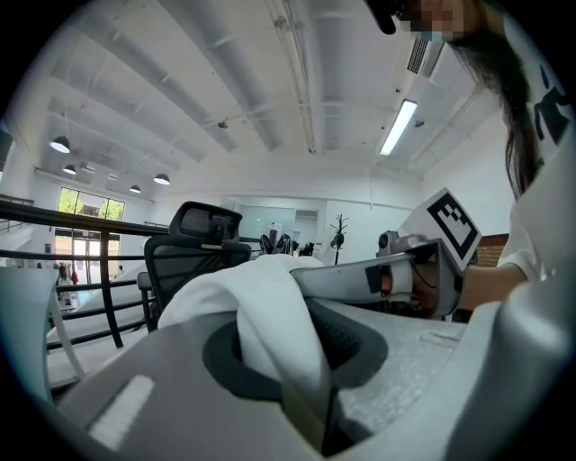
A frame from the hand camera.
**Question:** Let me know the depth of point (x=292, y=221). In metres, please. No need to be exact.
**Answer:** about 4.91 metres

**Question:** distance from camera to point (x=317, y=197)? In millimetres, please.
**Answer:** about 3186 millimetres

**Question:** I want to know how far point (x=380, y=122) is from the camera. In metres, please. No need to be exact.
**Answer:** about 1.86 metres

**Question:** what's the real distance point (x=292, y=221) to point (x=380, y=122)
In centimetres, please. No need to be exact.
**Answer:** about 384 centimetres

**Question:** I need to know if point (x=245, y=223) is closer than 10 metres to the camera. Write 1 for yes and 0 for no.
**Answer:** 1

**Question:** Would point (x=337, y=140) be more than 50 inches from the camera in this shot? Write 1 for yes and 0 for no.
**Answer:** 1

